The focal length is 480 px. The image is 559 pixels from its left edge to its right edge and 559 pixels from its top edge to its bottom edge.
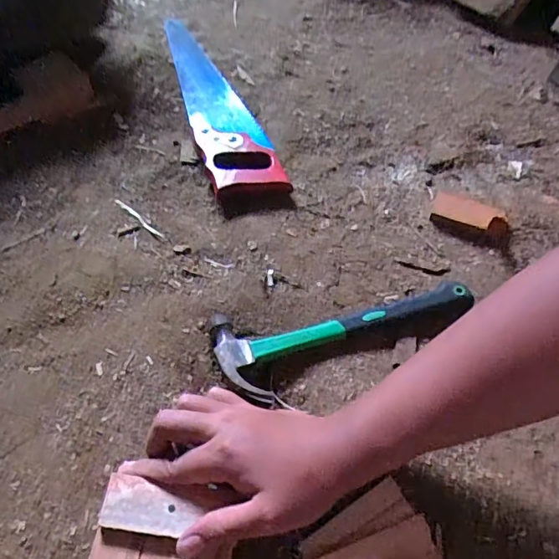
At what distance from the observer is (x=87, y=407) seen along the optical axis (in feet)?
1.373

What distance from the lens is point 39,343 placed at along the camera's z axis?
453 mm

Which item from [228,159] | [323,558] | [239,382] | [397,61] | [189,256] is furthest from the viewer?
[397,61]

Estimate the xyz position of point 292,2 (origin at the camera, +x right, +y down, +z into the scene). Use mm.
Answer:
(24, -512, 898)

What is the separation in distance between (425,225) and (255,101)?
30.4 centimetres

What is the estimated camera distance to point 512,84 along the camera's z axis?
0.757 m

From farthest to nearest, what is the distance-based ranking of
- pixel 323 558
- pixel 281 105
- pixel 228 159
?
pixel 281 105 > pixel 228 159 > pixel 323 558

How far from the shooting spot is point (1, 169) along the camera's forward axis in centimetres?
57.1

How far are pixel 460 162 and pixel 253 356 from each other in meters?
0.394

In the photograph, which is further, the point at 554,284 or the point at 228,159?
the point at 228,159

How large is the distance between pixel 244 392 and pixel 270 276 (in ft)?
0.425

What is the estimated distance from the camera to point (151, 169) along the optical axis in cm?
60.3

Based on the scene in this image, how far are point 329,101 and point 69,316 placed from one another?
0.466 m

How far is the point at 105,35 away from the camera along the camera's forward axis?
0.776 meters

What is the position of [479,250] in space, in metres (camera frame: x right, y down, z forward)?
(0.230, -0.033, 0.559)

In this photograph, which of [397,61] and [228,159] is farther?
[397,61]

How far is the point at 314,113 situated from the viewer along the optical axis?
0.680m

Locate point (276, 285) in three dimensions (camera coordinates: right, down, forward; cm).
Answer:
(-0.3, 0.6, 50.1)

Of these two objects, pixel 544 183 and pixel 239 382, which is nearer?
pixel 239 382

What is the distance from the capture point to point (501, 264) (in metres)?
0.549

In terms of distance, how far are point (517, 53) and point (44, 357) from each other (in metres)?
0.824

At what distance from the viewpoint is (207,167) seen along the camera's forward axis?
58.6 cm

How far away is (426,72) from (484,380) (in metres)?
0.604
